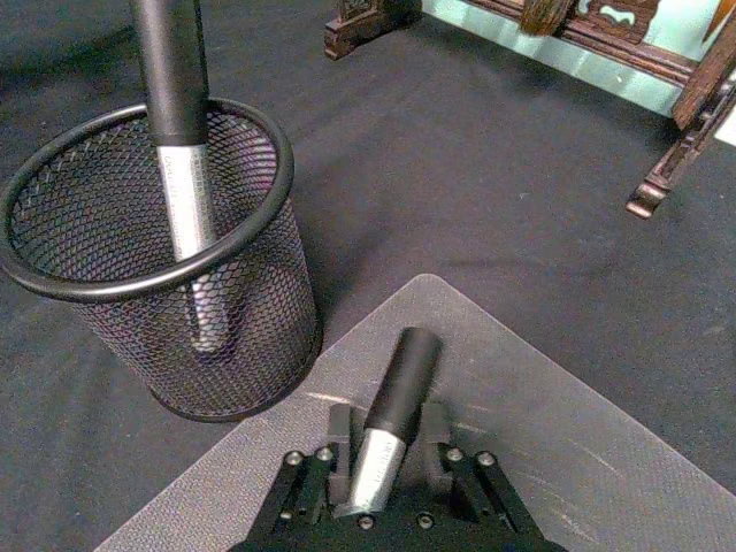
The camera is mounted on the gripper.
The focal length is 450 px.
Now find how far the pen holder located at x=254, y=334 is from the marker located at x=397, y=385.
Options: 4.4 inches | 9.5 inches | 2.1 inches
2.1 inches

Compute the depth of point x=27, y=313 in camera coordinates.
Options: 17.1 inches | 8.6 inches | 4.3 inches
8.6 inches

Taking 11 inches as the threshold, is point x=468, y=504 beyond it from the camera?
Options: Yes | No
No

Based on this photo, what's the distance between point x=620, y=23 and point x=27, y=313?
Options: 13.4 inches | 8.8 inches
13.4 inches

